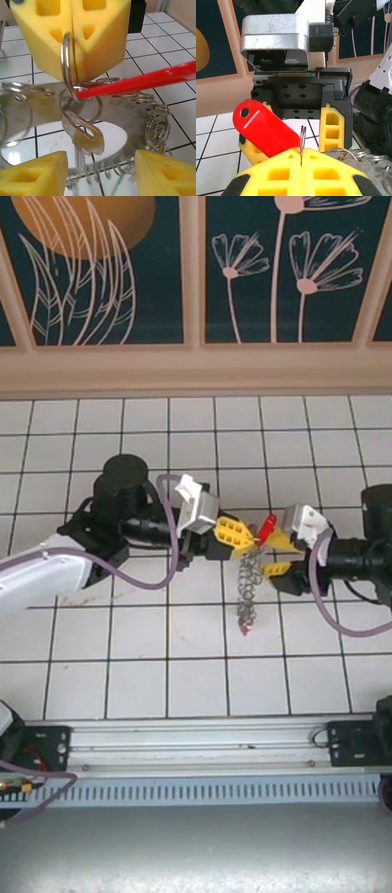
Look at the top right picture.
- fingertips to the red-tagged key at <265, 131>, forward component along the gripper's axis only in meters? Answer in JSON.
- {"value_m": 0.021}
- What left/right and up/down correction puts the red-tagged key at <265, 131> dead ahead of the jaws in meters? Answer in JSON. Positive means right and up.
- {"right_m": -0.024, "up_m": 0.001}
